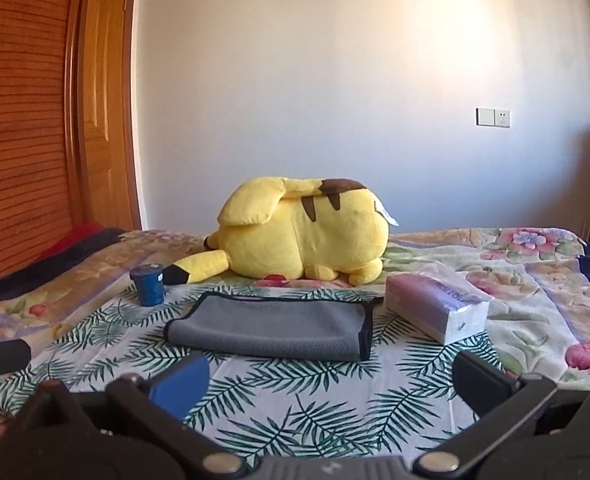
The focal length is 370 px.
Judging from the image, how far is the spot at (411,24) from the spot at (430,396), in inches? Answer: 65.3
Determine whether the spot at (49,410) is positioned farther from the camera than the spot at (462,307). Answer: no
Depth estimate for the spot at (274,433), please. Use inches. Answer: 12.6
